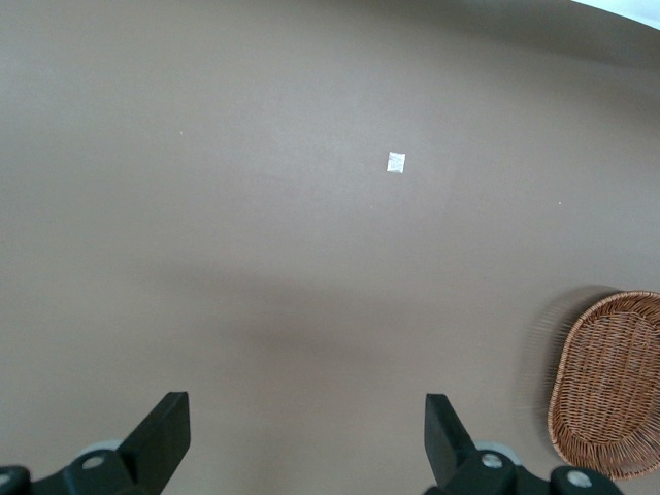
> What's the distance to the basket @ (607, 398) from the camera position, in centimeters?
64.7 cm
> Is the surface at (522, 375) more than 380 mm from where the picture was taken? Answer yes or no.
yes
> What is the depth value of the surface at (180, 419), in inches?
5.1 in
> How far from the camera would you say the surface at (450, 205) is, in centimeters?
60.0 cm
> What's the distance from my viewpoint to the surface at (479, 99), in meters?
0.579 m
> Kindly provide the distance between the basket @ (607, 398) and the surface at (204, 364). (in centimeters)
65.0 cm
